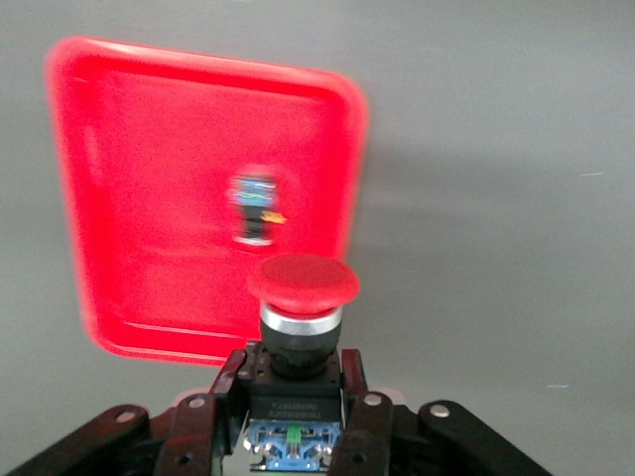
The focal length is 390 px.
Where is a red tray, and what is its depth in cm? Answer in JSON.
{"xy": [160, 128], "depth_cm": 36.4}
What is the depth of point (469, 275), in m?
0.434
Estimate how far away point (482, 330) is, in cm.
46.7
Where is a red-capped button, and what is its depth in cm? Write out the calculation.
Location: (308, 285)
Endpoints: (256, 267), (351, 299)
Size in the image = √((351 - 256)² + (299 - 267)²) = 100 px
Actual size ≈ 3.7 cm
Depth = focal length · actual size / size in the image = 390 · 3.7 / 100 = 14.4 cm
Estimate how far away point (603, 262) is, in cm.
42.6
